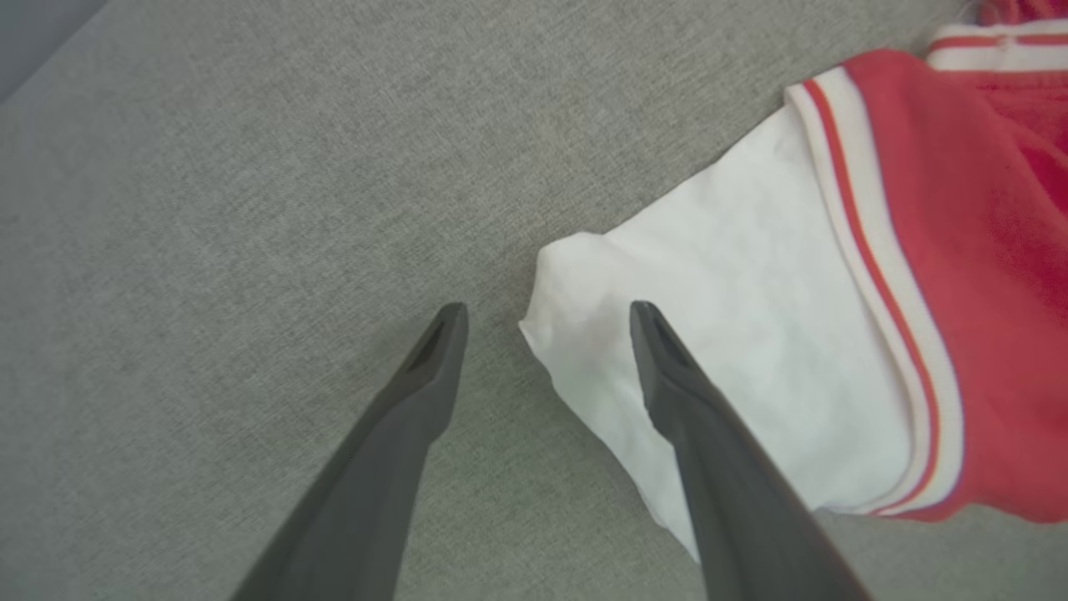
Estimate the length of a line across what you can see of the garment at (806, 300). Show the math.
True size ≈ 12.9 cm
Edges: (786, 94), (828, 508)
Apparent size = √((828 − 786)² + (508 − 94)²) = 416 px
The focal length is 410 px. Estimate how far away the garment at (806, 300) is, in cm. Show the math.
Depth = focal length × true size ÷ apparent size = 410 × 12.9 ÷ 416 = 12.7 cm
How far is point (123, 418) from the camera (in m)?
0.13
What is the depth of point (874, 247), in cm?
11.8
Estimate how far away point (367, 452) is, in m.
0.06
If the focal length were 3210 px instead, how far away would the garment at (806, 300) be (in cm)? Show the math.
Depth = focal length × true size ÷ apparent size = 3210 × 12.9 ÷ 416 = 99.5 cm
